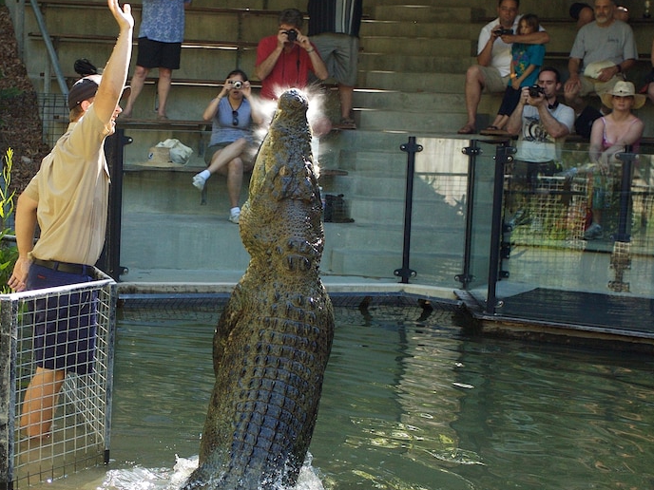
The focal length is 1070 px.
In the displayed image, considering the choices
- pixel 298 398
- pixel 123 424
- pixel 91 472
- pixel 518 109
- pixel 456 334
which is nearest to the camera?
pixel 298 398

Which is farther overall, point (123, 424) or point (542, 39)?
point (542, 39)

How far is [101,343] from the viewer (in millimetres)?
4690

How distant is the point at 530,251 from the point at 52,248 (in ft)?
15.7

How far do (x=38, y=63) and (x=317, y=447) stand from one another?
28.6 feet

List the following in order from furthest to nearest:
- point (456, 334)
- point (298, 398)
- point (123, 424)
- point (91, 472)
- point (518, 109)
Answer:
point (518, 109)
point (456, 334)
point (123, 424)
point (91, 472)
point (298, 398)

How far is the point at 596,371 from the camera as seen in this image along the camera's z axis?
7.25 m

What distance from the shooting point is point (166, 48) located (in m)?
10.9

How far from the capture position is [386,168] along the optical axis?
360 inches

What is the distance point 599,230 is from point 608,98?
2728 millimetres

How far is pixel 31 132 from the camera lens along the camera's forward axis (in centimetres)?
1186

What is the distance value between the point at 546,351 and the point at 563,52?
5682 mm

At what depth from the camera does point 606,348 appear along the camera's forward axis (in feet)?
26.3

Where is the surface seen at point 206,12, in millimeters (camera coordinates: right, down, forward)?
(-1472, -2846, 13098)

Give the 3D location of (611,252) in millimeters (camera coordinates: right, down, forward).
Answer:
(2128, 53, 8126)

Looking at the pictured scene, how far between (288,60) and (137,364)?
4799mm

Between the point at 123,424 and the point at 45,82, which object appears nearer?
the point at 123,424

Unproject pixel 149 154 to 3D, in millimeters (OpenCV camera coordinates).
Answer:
(-1427, -731, 8598)

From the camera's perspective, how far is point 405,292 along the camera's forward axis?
909cm

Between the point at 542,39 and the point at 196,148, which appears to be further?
the point at 542,39

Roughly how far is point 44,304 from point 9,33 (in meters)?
10.0

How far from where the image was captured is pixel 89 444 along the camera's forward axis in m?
4.81

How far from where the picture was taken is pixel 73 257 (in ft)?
14.7
